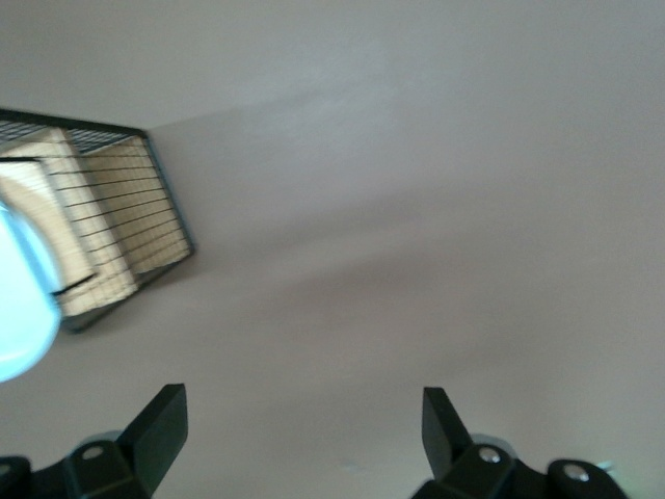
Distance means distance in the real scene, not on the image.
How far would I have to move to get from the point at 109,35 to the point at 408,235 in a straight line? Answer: 16.4in
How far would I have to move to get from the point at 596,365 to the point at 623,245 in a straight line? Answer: 6.7in
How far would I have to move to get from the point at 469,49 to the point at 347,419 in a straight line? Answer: 19.7in
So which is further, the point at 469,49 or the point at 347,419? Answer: The point at 347,419
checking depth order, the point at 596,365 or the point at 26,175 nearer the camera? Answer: The point at 26,175
